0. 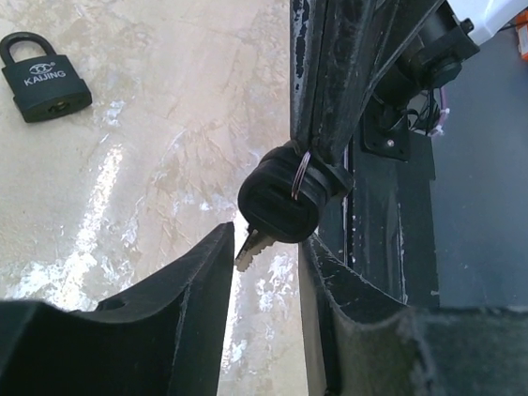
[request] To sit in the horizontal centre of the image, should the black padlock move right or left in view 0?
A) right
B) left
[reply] A
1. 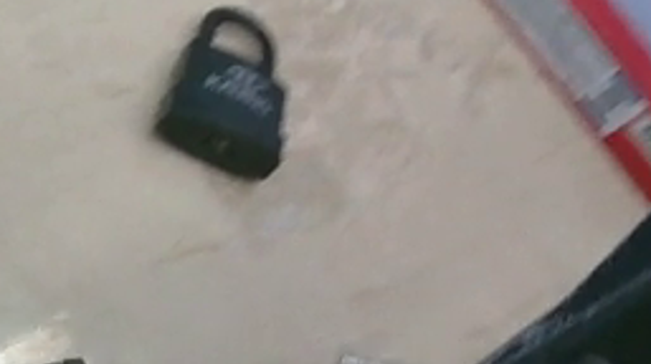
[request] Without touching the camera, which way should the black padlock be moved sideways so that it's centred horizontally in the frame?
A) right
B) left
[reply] A
